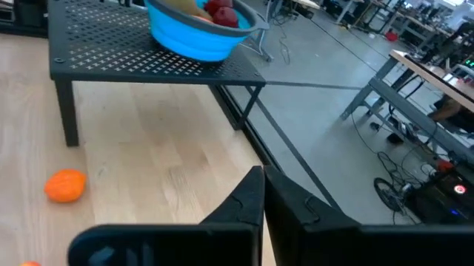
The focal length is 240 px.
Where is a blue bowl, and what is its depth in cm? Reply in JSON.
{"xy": [201, 40], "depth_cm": 34.3}
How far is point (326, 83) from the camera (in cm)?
327.0
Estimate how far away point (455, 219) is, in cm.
181.4
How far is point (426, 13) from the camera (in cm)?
439.8
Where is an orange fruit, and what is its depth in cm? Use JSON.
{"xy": [64, 185], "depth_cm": 29.3}
